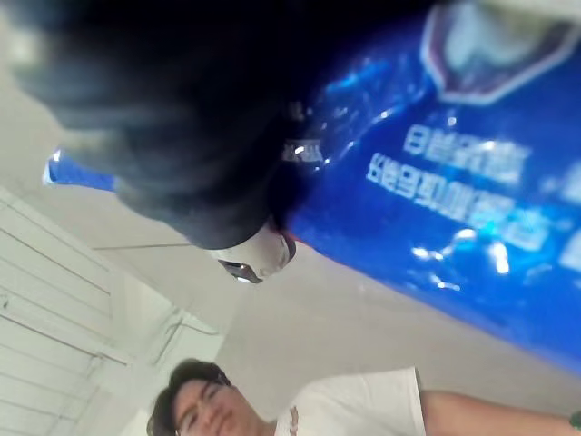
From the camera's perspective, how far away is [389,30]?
63 mm

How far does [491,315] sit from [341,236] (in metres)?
0.043

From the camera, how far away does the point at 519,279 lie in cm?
6.0

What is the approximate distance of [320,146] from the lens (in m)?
0.081

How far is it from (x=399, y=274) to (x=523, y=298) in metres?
0.027

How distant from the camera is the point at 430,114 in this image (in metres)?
0.064

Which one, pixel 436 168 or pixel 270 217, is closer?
pixel 436 168

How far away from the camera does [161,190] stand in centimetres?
6.9

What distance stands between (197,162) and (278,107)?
2.8 centimetres

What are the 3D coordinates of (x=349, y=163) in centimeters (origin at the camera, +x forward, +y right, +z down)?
(7.8, 1.9, -1.8)

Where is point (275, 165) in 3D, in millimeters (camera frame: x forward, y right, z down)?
(82, -2, -19)

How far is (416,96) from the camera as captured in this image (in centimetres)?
6.5

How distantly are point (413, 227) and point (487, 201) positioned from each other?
1.7cm

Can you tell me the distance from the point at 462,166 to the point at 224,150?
5.5 centimetres

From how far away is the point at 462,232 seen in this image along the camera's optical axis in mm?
65

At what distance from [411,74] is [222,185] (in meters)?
0.053

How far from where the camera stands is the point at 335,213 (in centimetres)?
8.6

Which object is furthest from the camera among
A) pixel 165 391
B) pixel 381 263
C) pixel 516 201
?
pixel 165 391

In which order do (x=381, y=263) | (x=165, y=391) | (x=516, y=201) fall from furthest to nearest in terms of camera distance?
(x=165, y=391) → (x=381, y=263) → (x=516, y=201)

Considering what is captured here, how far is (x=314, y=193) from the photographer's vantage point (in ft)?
0.288

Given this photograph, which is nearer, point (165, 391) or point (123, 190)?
point (123, 190)

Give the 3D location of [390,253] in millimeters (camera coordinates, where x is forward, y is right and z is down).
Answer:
(78, 31, 8)

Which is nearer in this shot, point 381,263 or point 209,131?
point 209,131
